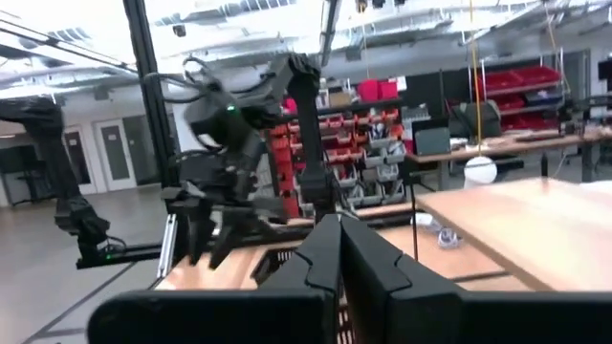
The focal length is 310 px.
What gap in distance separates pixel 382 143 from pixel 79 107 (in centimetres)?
435.7

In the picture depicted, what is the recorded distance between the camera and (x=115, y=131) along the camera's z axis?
173.10 inches

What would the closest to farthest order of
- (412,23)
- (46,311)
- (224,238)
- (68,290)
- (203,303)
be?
1. (203,303)
2. (224,238)
3. (46,311)
4. (68,290)
5. (412,23)

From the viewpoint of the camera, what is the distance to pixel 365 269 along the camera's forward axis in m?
0.072

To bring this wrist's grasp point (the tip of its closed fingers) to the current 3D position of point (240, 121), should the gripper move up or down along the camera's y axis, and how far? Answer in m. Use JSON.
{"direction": "up", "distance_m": 0.092}

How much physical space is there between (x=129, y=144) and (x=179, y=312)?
509.7cm

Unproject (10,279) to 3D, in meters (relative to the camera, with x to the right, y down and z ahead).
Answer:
(-2.898, 1.034, 2.998)

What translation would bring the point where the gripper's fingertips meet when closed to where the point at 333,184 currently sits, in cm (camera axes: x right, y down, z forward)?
(5.2, 0.9, 65.4)

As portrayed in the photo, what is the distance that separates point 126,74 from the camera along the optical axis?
4.311m

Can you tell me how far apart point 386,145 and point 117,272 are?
2.678 meters

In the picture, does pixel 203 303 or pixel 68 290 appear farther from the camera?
pixel 68 290

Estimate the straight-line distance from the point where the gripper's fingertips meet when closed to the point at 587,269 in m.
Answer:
0.215

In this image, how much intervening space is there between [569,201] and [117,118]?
16.762 feet

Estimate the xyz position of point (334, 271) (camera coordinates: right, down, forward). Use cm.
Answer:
(0.6, 2.1, 6.5)

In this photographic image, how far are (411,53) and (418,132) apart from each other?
2516 millimetres

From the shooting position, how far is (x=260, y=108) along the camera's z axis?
0.480m

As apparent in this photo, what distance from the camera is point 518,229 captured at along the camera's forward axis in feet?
0.954

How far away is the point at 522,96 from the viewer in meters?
3.740

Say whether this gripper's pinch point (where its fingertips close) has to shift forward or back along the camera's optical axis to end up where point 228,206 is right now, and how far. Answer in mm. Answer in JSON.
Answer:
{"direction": "forward", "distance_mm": 301}

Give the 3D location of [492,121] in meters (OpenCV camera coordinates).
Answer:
(1.740, -0.487, 2.885)

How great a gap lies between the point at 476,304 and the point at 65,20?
14.738 ft

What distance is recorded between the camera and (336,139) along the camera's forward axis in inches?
92.77

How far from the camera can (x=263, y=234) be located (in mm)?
769

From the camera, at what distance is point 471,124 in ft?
9.279

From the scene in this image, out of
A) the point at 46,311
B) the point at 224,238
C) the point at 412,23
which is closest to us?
the point at 224,238

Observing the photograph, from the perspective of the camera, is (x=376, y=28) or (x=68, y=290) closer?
(x=68, y=290)
